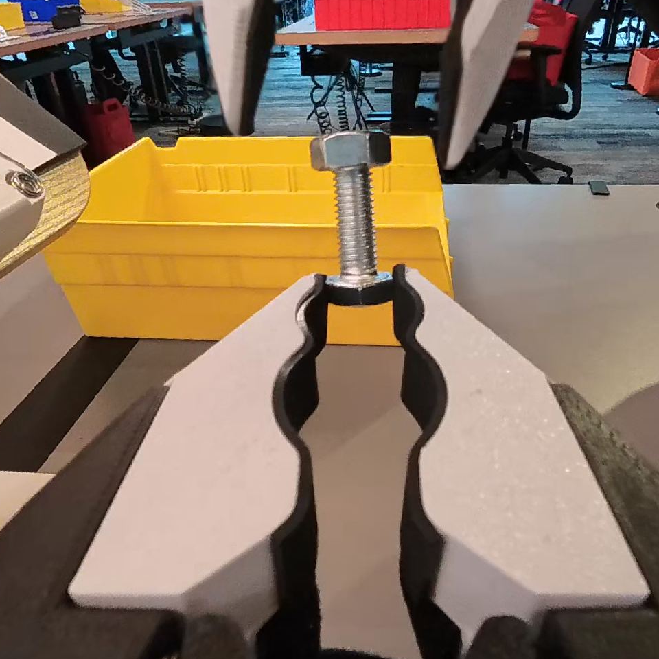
Find the distance between pixel (427, 227) and the camera. Measure in cm.
Answer:
33.9
Work out how far pixel (449, 353) is from the camera's viewpoint. Measure in cm.
Answer:
10.1
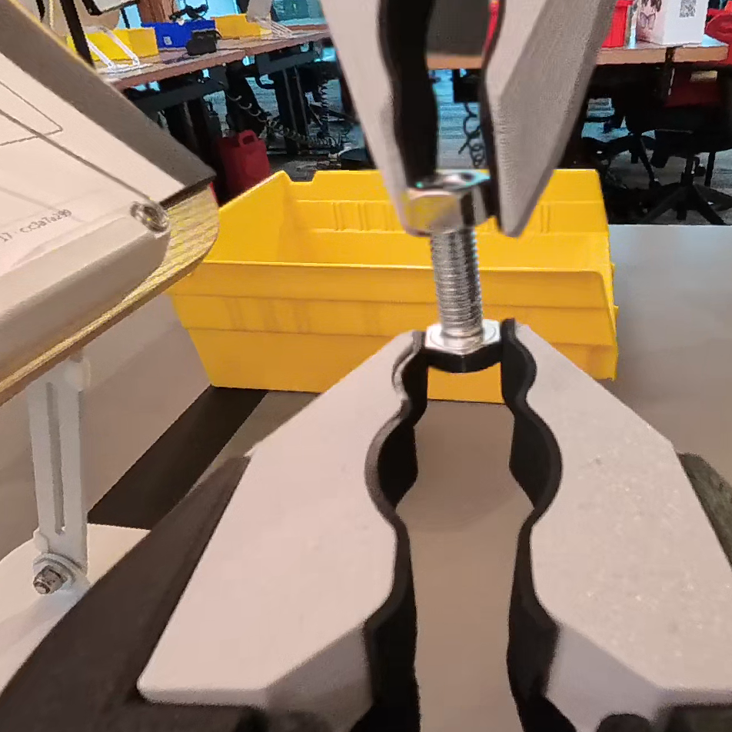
Find the distance between pixel (464, 113) and the camera. Measure in cm.
Answer:
359.7
Work out how far pixel (657, 397) is from the camera's viewpoint. Measure in cm.
Answer:
38.7
